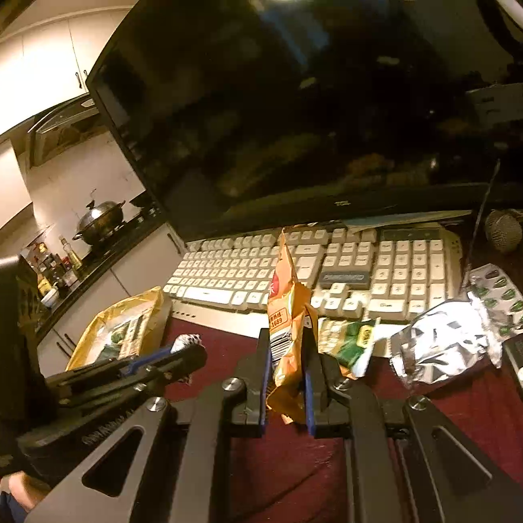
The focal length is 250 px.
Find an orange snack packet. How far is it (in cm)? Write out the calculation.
Pixel: (291, 315)
Endpoints: (269, 327), (316, 327)
Span in pixels = 316 - 269 = 47 px
Actual span ≈ 2.2 cm
Depth = focal length * actual span / span in pixels = 250 * 2.2 / 47 = 11.7 cm
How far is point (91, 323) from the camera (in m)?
0.36
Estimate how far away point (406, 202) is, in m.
0.26
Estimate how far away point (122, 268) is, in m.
0.94
